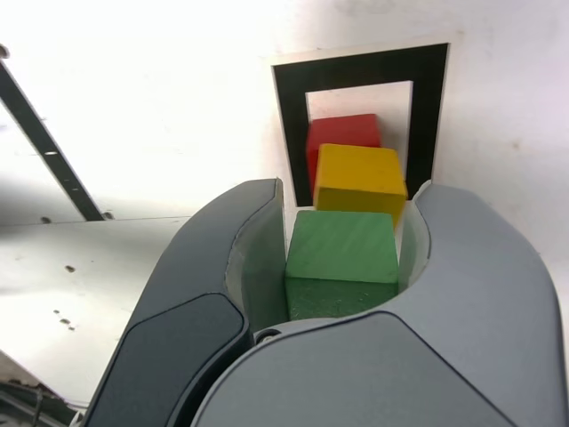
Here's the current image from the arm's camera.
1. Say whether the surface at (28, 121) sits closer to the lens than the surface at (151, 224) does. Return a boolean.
true
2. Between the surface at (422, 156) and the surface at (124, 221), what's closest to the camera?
surface at (422, 156)
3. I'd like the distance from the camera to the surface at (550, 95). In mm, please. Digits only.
193
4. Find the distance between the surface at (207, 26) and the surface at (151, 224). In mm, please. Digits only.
171
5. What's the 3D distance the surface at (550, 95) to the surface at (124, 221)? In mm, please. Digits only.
314
